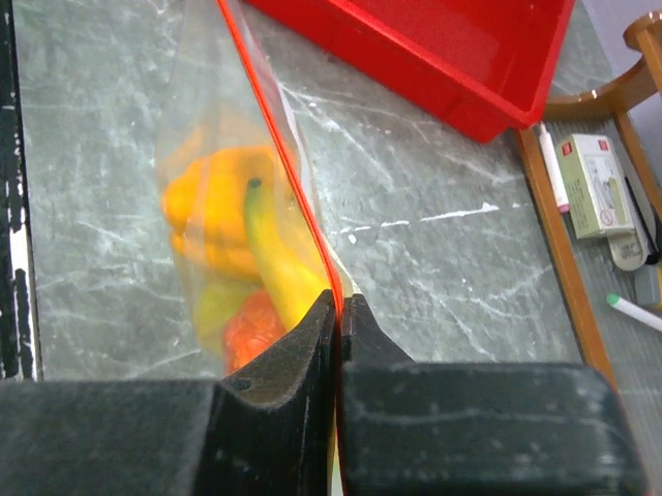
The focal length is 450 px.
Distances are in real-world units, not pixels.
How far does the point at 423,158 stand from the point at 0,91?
37.7 cm

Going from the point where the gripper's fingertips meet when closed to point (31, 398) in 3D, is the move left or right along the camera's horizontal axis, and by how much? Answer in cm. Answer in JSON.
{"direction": "left", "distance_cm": 2.7}

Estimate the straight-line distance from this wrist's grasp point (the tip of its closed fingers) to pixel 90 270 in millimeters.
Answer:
280

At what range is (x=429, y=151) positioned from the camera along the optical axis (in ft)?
1.560

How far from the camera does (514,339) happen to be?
0.438m

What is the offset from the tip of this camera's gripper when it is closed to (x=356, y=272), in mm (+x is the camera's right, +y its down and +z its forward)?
(20, 4, 265)

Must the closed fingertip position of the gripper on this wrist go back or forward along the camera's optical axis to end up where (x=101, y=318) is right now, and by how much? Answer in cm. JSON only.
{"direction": "forward", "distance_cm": 20.0}

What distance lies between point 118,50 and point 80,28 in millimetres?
36

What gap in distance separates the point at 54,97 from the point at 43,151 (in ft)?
0.165

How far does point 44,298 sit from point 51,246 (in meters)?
0.040

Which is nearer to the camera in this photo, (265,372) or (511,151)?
(265,372)

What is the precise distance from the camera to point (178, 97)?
0.410m

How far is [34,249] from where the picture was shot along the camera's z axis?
35.0 cm

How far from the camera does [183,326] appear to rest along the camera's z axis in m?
0.362

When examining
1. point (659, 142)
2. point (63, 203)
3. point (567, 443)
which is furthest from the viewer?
point (659, 142)

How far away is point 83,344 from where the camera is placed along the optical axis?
0.341 m

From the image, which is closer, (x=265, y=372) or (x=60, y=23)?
(x=265, y=372)

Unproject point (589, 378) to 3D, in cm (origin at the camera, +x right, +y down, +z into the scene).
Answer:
(2.0, 1.0, 3.3)

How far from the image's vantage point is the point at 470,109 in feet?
1.463

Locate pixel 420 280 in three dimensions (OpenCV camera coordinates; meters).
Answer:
(0.087, 0.031, 0.429)

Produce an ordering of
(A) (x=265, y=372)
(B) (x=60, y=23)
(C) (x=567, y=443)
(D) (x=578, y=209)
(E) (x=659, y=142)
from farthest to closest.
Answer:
1. (E) (x=659, y=142)
2. (D) (x=578, y=209)
3. (B) (x=60, y=23)
4. (A) (x=265, y=372)
5. (C) (x=567, y=443)

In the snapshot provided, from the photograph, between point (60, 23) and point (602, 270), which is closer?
point (60, 23)

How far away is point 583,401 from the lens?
0.104 feet

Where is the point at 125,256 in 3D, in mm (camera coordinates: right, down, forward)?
(-162, 7, 366)

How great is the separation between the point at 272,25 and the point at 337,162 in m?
0.164

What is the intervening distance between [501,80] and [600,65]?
0.624 ft

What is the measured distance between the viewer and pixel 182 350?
356 mm
